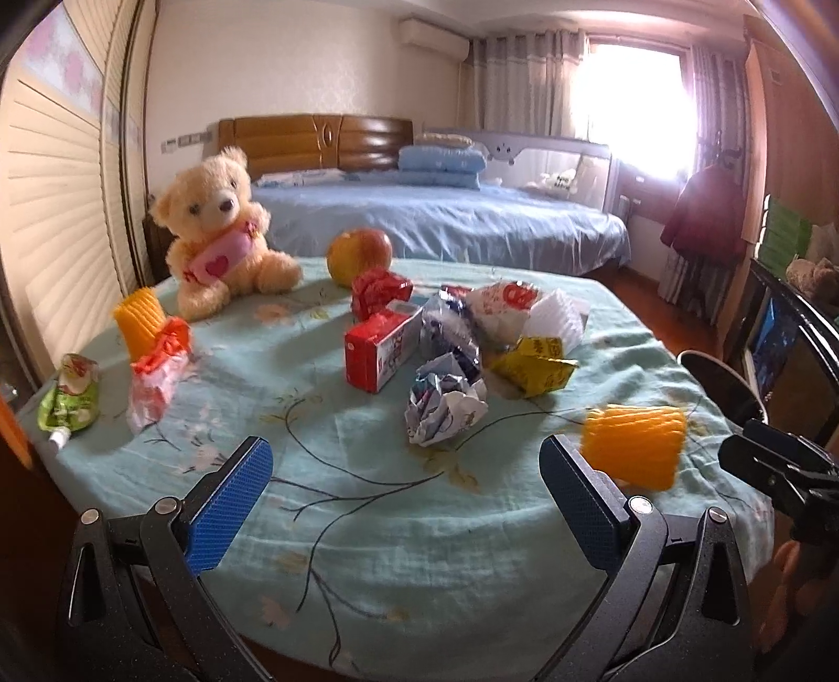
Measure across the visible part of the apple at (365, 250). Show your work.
Real size ≈ 9.4 cm
Opposite edges: (328, 268), (389, 239)
Size in pixels = √((389 - 328)² + (268 - 239)²) = 68 px
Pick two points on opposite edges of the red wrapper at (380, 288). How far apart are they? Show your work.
Real size ≈ 6.5 cm
Opposite edges: (352, 301), (405, 277)
Size in pixels = √((405 - 352)² + (301 - 277)²) = 58 px
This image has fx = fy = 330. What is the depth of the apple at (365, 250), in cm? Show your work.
Distance from the camera = focal length × real size / size in pixels = 330 × 9.4 / 68 = 45.6 cm
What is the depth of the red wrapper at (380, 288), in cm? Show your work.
Distance from the camera = focal length × real size / size in pixels = 330 × 6.5 / 58 = 37.0 cm
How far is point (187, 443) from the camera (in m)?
0.200
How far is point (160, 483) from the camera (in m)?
0.165
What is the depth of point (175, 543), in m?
0.048
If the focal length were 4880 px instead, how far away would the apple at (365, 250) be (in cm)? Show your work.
Distance from the camera = focal length × real size / size in pixels = 4880 × 9.4 / 68 = 674.6 cm
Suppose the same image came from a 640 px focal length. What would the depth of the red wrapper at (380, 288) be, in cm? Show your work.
Distance from the camera = focal length × real size / size in pixels = 640 × 6.5 / 58 = 71.7 cm
